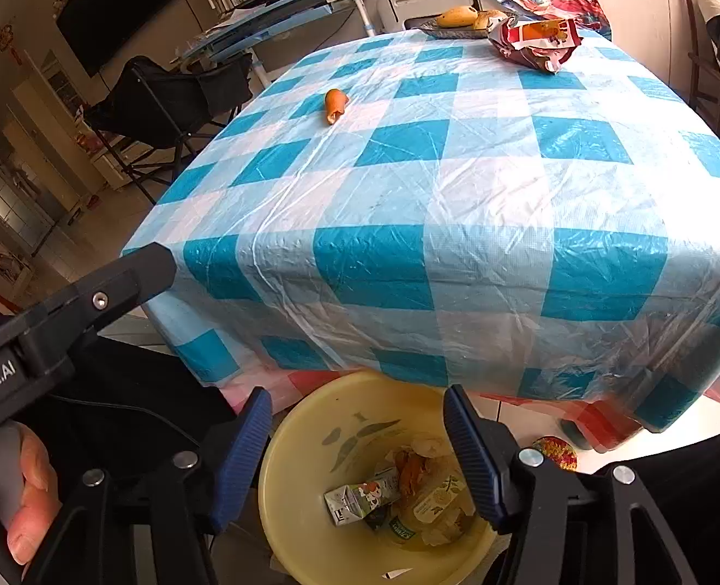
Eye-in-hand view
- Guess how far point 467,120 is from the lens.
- 194 mm or so.
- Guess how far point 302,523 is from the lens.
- 281 mm or so.
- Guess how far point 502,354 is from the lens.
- 191 mm or so.
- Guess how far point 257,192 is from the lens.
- 214 mm or so.
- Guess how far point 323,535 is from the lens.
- 297 mm or so.
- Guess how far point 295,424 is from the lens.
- 299 mm or so.
